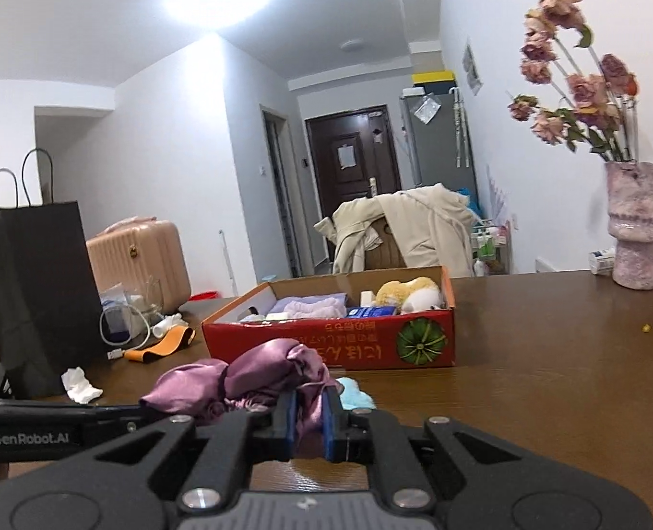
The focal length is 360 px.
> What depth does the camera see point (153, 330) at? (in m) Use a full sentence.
The depth of point (153, 330) is 0.665 m.
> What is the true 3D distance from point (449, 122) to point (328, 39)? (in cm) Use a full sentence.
Measured point to point, point (449, 122) and point (328, 39) are 166.8 cm apart.
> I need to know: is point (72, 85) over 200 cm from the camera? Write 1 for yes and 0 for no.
1
